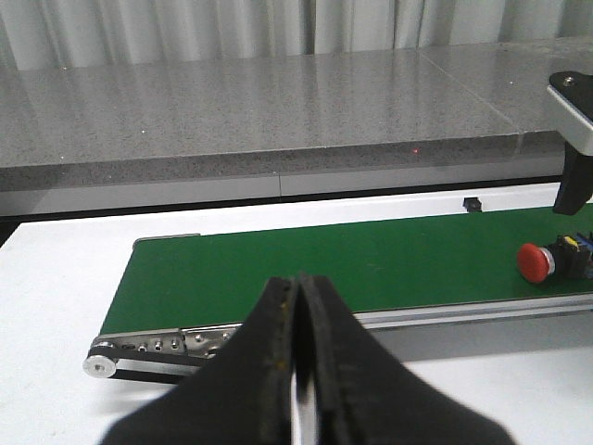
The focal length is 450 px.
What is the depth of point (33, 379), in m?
0.46
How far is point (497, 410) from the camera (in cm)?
40.9
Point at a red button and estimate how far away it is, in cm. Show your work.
Pixel: (532, 260)
Edge pixels: (520, 269), (546, 256)
Size in the image = √((546 − 520)² + (269 − 256)²) = 29 px
Physical size ≈ 2.8 cm
Distance = focal length × physical size / size in the image = 450 × 2.8 / 29 = 43.4 cm
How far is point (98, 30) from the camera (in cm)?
119.7
